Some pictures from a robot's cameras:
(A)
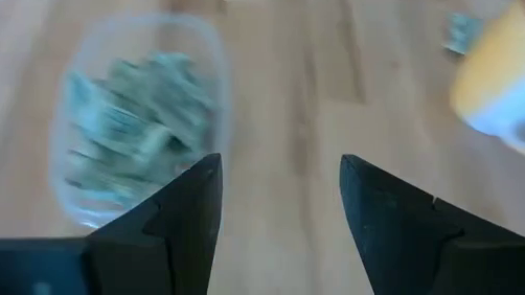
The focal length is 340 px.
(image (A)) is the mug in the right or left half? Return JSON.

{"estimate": "right"}

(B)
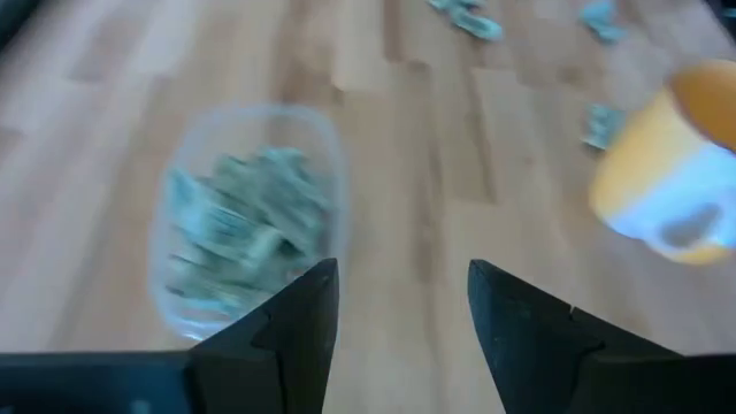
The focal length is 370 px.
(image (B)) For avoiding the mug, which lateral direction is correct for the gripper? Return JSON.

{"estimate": "left"}

